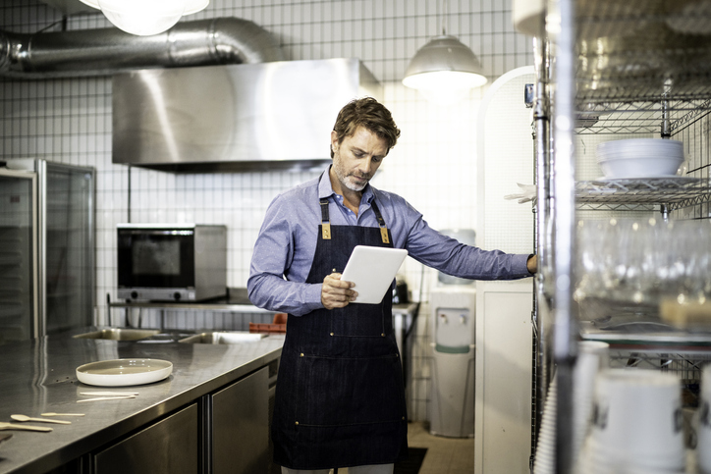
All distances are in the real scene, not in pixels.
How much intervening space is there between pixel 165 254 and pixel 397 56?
2128 millimetres

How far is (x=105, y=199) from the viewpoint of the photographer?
4.89 meters

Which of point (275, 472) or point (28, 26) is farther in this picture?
point (28, 26)

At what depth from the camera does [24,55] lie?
14.5 ft

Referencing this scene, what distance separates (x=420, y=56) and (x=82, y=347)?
2.27 metres

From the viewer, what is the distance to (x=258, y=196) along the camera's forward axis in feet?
15.1

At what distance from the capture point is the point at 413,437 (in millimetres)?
4055

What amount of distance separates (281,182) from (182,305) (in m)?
1.15

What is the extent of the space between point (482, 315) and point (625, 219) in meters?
1.62

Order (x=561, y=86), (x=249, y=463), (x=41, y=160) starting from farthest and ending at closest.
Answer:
(x=41, y=160) > (x=249, y=463) > (x=561, y=86)

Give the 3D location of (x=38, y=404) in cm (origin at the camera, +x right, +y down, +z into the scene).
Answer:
(-87, 46, 171)

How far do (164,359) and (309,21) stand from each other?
3066 millimetres

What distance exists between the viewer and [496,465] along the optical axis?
272 cm

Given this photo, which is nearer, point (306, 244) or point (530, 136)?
point (306, 244)

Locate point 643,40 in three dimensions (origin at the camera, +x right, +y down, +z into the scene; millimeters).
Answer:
(510, -348, 1104)

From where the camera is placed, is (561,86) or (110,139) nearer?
(561,86)

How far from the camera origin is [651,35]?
1088 mm

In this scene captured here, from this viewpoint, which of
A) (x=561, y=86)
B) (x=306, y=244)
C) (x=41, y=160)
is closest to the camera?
(x=561, y=86)

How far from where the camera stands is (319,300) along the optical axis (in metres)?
1.87

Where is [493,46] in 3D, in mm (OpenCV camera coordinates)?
(959, -1324, 4336)

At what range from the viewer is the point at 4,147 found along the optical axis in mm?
5062

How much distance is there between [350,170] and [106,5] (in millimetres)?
979

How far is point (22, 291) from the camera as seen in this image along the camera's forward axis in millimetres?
4301
